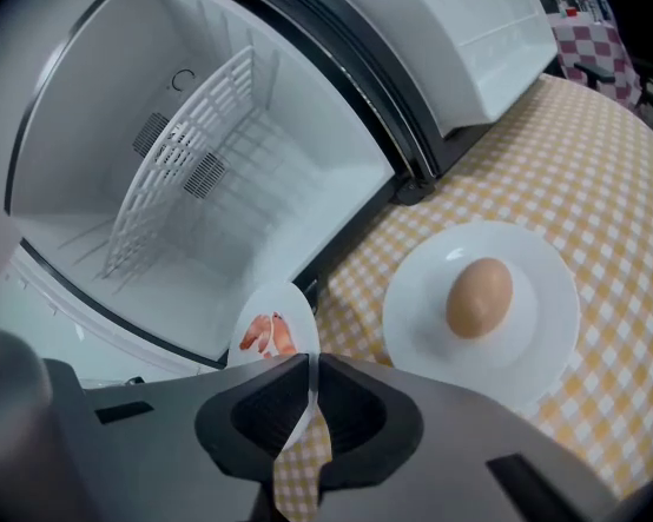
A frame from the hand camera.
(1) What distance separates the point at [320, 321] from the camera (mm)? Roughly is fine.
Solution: 224 mm.
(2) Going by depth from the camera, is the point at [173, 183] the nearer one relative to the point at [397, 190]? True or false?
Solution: False.
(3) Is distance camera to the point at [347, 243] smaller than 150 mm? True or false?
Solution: False.
